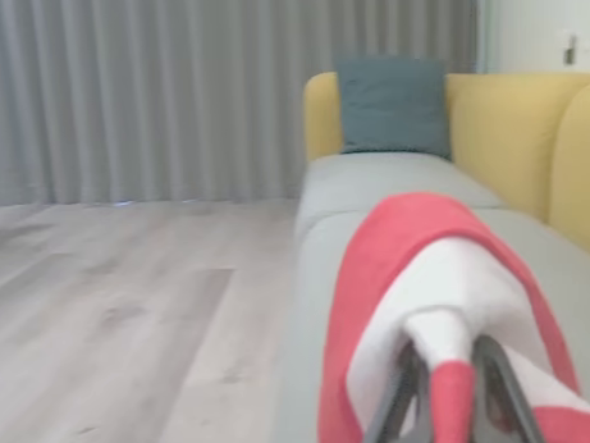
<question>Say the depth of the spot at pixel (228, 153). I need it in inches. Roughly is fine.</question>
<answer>Around 144 in.</answer>
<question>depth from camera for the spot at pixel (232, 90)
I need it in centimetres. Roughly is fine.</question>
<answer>Around 359 cm.</answer>
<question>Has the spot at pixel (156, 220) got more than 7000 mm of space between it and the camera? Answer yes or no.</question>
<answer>No.</answer>
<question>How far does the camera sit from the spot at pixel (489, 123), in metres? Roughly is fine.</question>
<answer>Around 2.00 m.</answer>
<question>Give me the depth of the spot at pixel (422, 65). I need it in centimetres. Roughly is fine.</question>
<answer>Around 264 cm.</answer>
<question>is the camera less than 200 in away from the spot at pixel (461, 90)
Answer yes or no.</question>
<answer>Yes.</answer>
